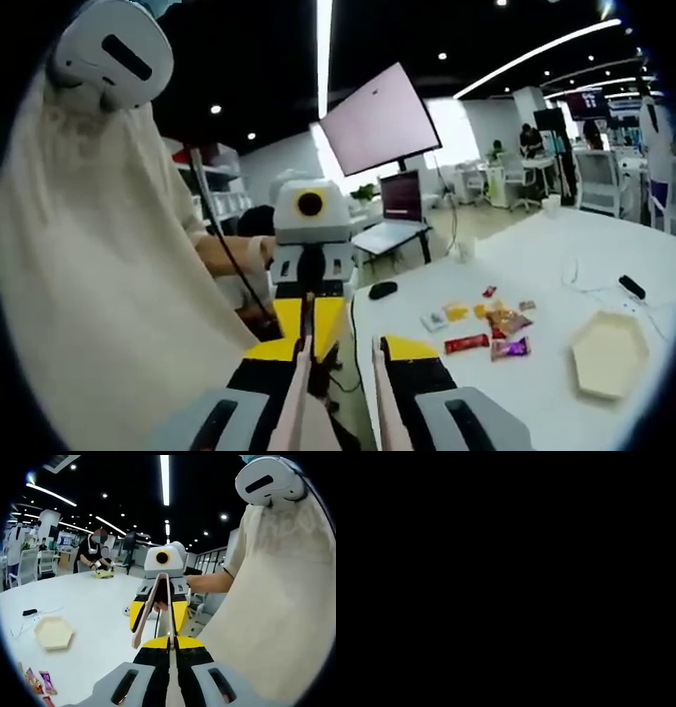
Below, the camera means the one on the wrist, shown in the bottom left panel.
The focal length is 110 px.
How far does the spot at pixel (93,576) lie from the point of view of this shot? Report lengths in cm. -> 115.0 centimeters
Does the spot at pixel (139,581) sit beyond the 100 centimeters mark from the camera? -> Yes
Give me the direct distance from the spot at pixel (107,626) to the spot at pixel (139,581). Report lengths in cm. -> 119.9 centimeters
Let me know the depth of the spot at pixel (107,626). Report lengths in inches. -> 18.4 inches
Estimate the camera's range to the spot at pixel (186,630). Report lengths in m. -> 1.986 meters
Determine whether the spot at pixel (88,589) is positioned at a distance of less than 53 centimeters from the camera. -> No
